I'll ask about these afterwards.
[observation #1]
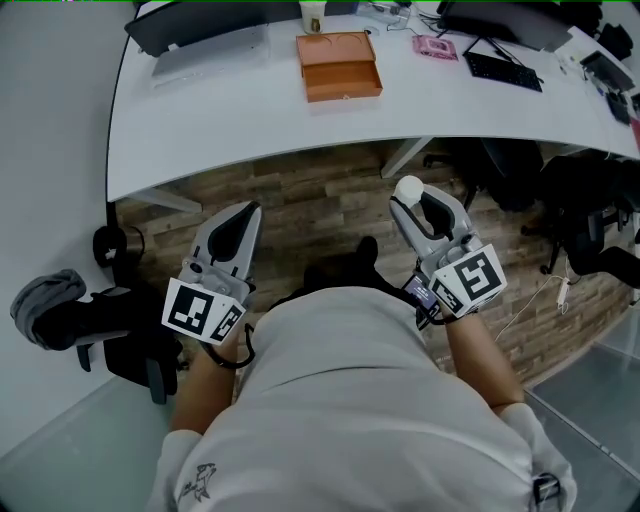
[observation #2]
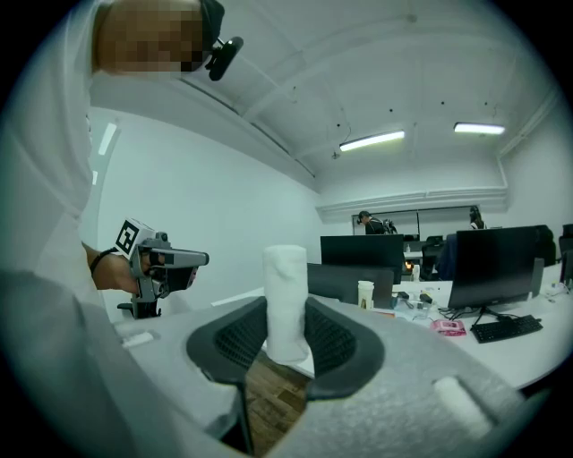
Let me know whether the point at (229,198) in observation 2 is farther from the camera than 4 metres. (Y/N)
N
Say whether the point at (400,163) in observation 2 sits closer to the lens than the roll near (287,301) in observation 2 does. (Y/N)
N
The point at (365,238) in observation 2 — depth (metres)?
0.92 metres
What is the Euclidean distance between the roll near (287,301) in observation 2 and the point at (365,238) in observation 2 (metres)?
1.01 metres
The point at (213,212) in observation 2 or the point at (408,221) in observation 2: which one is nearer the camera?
the point at (213,212) in observation 2
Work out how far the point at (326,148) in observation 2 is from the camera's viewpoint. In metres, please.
3.15 metres
